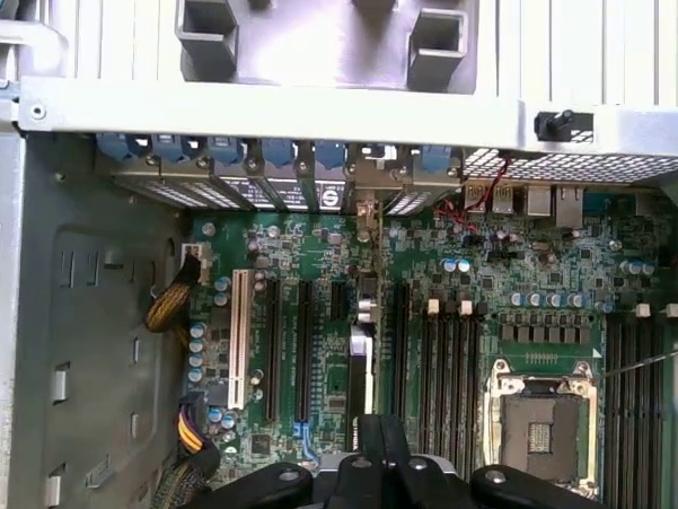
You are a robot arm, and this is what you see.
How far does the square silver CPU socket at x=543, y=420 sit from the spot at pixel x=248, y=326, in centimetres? ~20 centimetres
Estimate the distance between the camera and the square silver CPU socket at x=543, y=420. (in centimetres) ~29 centimetres
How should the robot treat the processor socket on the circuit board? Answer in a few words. Gently, without touching its contacts.
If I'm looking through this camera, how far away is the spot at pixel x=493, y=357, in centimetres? ~29 centimetres
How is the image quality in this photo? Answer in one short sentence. The photo is a little soft and grainy, with overexposed areas along the top.
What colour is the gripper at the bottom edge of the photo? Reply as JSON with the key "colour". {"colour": "black"}
